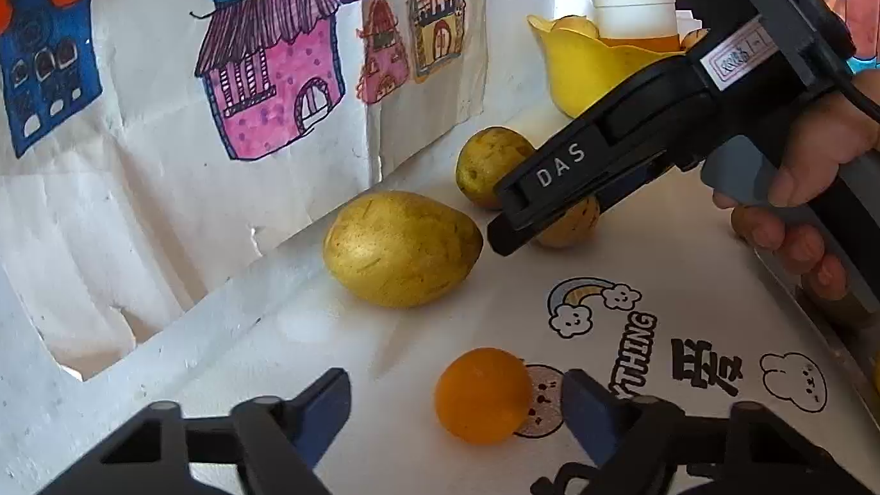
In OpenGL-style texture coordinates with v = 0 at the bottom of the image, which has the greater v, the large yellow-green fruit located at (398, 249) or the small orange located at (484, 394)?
the large yellow-green fruit

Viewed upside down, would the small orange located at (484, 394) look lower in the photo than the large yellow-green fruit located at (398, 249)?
no

